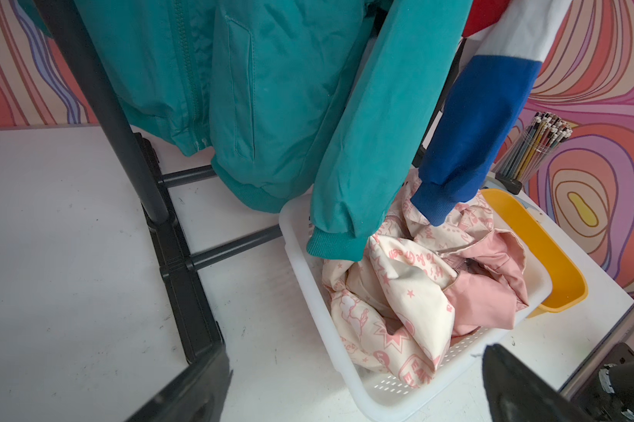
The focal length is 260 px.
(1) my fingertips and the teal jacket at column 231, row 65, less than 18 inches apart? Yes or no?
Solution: yes
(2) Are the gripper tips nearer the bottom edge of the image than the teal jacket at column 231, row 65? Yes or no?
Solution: yes
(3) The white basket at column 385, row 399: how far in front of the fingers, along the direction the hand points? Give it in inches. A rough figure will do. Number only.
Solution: 3
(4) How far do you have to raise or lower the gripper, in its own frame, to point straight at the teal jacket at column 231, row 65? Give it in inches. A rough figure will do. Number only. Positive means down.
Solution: -4
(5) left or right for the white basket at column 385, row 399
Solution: right
